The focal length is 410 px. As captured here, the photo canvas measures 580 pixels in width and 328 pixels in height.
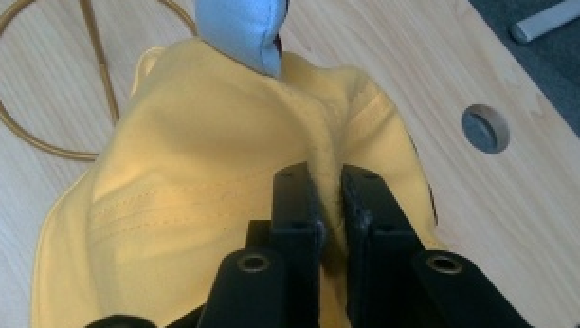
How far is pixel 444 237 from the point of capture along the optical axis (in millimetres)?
331

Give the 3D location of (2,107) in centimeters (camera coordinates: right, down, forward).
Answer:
(-20.1, -4.0, 28.5)

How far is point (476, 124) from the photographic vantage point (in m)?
0.384

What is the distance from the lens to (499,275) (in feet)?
1.083

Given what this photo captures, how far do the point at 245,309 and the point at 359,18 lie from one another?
0.372m

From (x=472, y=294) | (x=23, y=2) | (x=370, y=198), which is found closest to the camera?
(x=472, y=294)

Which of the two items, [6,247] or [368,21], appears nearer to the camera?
[6,247]

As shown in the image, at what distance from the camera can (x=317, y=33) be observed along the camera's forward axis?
37.2cm

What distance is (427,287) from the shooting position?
66 mm

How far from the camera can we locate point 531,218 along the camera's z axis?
1.168ft

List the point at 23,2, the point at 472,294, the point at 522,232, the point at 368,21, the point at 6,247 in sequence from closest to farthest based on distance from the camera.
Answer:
1. the point at 472,294
2. the point at 6,247
3. the point at 23,2
4. the point at 522,232
5. the point at 368,21

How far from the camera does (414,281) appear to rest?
0.071m

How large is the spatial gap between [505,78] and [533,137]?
63mm

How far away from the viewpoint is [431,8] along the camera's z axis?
41.5 cm

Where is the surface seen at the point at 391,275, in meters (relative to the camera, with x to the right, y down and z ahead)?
(0.019, 0.021, 0.078)

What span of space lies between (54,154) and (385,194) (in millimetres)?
267

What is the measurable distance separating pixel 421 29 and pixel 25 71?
13.45 inches

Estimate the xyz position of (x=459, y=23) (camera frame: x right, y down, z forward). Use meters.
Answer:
(0.169, -0.139, 0.417)

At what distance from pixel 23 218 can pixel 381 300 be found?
0.268 meters

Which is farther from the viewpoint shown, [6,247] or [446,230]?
[446,230]

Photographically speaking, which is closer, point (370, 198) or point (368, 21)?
point (370, 198)

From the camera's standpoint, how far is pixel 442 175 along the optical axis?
0.351m

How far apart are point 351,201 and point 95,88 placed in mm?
276
